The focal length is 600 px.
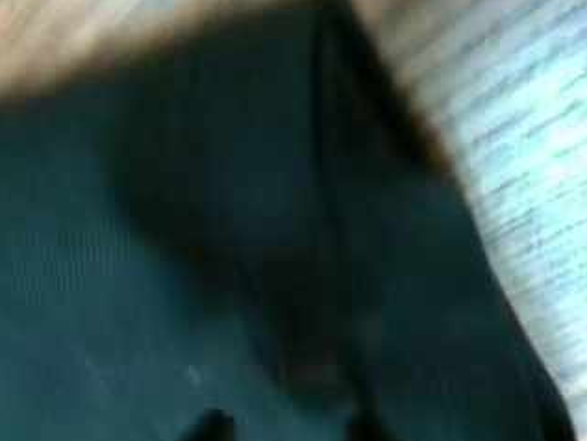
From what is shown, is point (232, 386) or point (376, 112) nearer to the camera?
point (376, 112)

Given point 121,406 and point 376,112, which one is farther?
point 121,406

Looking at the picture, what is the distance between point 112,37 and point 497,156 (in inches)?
2.40

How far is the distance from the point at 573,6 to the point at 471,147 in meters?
0.024

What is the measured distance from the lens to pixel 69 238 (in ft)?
0.352

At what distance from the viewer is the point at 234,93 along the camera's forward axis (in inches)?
3.51

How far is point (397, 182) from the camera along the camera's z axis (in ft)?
0.309

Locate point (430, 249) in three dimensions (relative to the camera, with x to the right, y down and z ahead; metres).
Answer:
(0.023, 0.005, 0.100)

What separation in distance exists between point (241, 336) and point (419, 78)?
0.058 m

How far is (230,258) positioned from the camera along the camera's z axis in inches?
4.09

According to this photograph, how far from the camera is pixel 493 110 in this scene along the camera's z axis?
8.8cm

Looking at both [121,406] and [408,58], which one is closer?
[408,58]

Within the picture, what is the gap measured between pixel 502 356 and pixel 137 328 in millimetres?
69

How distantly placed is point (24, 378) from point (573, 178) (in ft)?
0.376

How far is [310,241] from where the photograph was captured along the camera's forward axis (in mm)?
99

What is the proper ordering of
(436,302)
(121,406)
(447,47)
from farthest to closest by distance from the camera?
(121,406), (436,302), (447,47)

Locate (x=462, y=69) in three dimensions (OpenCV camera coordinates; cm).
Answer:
(2.4, -2.1, 8.5)

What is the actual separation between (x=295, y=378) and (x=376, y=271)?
0.098 ft

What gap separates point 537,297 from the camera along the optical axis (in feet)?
0.363

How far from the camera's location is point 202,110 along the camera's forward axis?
0.091 meters

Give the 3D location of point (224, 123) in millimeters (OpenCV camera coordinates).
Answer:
(-10, -15, 92)

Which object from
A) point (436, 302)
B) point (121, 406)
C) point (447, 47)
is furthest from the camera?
point (121, 406)

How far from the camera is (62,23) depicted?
8.8cm
